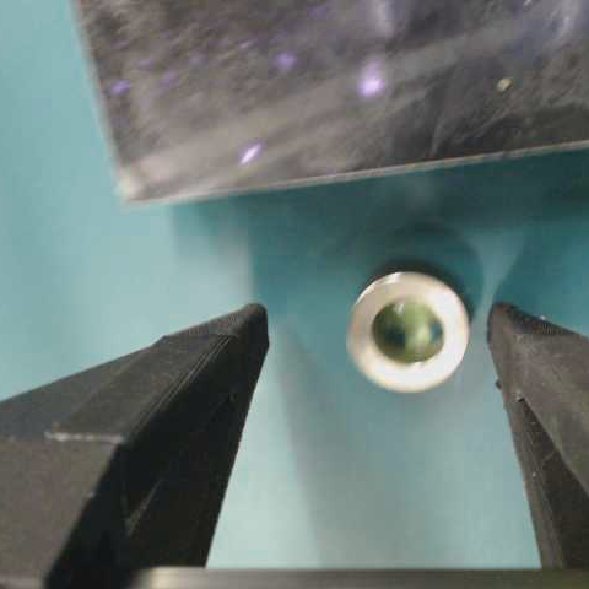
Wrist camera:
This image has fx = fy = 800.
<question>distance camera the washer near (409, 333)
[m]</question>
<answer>0.167 m</answer>
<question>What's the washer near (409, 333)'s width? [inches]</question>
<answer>1.0 in</answer>
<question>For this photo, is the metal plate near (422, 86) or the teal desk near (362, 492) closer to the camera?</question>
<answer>The metal plate</answer>
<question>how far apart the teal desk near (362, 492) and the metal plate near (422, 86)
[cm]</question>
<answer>9.8 cm</answer>
